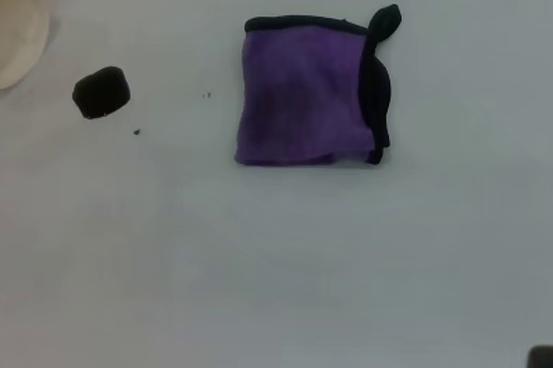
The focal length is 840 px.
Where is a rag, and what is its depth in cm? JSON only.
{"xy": [313, 95], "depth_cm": 58.4}
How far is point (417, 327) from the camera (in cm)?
50.4
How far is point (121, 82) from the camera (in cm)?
60.8
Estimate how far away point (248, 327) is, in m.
0.506
